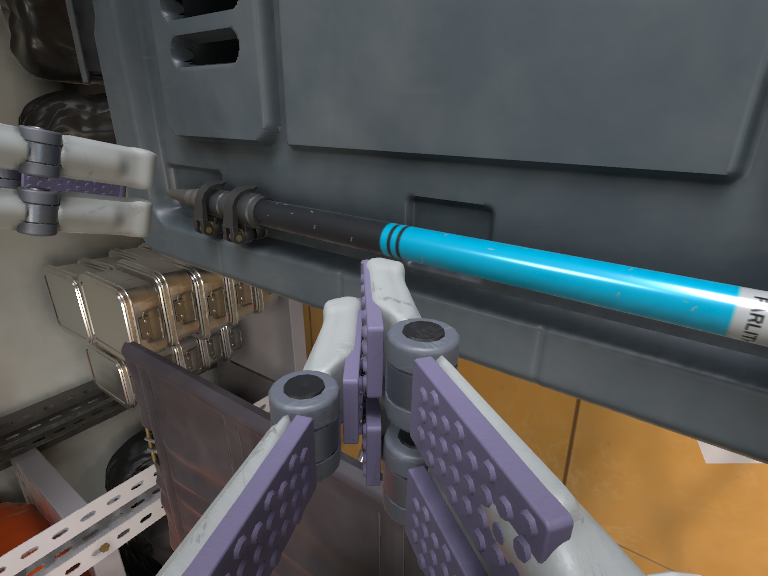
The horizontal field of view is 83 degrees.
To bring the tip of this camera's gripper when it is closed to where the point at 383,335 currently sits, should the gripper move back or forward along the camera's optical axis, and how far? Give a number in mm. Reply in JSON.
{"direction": "back", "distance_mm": 37}

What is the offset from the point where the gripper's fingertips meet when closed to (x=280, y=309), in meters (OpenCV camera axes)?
(-0.213, 0.028, 0.791)

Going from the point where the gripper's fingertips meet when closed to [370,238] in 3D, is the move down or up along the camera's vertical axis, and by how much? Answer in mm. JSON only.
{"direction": "up", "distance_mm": 45}

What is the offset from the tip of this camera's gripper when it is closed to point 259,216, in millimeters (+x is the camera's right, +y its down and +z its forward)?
(-80, -67, 172)

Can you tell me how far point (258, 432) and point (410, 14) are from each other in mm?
256

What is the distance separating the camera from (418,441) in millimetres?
82

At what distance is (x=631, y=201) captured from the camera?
0.619 ft

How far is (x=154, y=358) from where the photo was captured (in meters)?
0.358

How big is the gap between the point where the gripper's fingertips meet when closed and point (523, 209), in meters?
0.129

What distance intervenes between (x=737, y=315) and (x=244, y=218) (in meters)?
0.279

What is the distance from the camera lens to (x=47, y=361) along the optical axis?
35.00 inches

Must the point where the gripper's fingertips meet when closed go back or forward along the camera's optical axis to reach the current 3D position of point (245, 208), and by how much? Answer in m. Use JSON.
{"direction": "forward", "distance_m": 0.176}

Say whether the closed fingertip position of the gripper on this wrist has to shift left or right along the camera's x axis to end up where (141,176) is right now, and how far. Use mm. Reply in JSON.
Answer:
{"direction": "left", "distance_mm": 120}

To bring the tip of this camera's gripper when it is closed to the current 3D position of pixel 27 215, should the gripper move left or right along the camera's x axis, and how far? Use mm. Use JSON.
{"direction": "left", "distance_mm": 148}

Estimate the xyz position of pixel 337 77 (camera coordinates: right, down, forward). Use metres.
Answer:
(-0.027, -0.122, 0.252)

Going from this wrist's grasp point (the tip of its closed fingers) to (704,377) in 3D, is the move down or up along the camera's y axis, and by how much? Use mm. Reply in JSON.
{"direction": "down", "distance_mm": 19}

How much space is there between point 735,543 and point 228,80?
0.855 meters

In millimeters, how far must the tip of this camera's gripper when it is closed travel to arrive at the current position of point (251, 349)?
962

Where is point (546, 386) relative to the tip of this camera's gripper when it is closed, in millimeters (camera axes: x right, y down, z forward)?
(89, 33, 93)

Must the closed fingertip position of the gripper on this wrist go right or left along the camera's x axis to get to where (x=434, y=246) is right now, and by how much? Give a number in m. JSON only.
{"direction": "right", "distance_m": 0.032}
